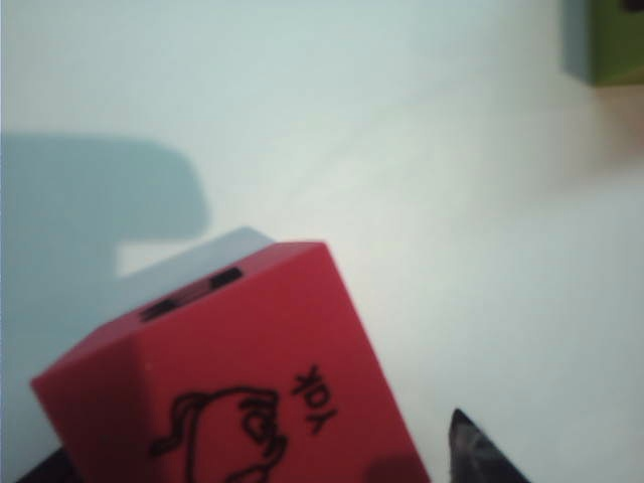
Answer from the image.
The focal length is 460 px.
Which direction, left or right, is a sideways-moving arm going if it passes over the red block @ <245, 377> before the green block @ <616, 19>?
Right.
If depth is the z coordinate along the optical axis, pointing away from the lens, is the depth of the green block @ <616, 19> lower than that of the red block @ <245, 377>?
No.
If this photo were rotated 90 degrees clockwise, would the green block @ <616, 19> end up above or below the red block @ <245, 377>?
Below.
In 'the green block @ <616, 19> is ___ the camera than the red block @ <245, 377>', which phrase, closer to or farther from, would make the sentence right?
Farther from.
